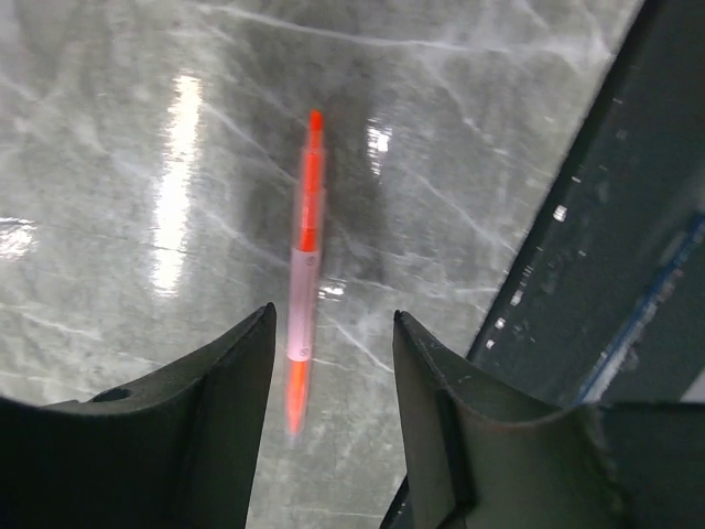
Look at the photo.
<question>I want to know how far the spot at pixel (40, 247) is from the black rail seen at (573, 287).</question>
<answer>Somewhere around 20.3cm.</answer>
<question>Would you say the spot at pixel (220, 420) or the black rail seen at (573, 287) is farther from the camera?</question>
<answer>The black rail seen at (573, 287), by depth.</answer>
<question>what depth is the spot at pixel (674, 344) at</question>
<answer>Looks like 19.9cm.</answer>
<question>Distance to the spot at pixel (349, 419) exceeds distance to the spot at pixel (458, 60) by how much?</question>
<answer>I'd say 6.9cm.</answer>
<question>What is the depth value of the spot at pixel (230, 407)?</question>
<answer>It's 9.5cm away.</answer>
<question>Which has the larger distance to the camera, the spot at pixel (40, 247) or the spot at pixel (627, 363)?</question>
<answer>The spot at pixel (627, 363), I'd say.</answer>
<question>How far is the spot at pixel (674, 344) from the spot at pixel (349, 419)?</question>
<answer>Close to 15.6cm.</answer>
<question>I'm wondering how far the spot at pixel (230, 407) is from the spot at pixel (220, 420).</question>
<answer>0.7cm or so.</answer>
